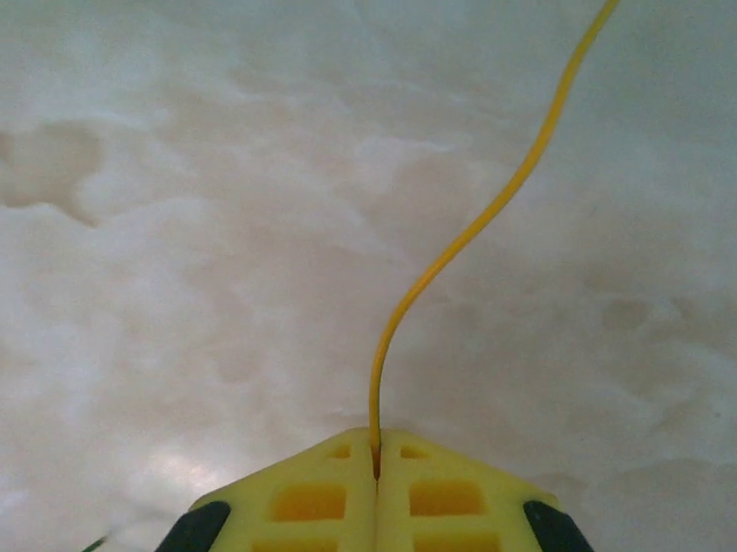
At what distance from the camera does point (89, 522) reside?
0.378 feet

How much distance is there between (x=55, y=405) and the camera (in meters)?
0.120

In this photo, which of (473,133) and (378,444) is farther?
(473,133)

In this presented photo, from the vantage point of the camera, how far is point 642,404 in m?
0.095

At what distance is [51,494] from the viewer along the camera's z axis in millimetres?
118

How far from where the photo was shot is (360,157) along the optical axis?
0.110 meters

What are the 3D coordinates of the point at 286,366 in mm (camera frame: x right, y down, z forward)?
(-19, 22, 109)

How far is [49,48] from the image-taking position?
12.8 centimetres

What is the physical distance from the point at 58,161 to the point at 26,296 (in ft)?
0.124

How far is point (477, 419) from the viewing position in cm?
10.1

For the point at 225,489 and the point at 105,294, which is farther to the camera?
the point at 105,294

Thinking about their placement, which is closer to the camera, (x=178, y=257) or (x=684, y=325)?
(x=684, y=325)

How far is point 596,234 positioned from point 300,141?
0.072m

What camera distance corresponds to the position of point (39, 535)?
0.385 ft

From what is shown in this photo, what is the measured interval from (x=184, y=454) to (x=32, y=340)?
0.053 metres

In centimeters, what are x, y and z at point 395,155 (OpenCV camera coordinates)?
(0.6, -2.9, 10.9)

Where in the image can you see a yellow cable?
[487, 218]

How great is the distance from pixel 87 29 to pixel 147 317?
3.23 inches
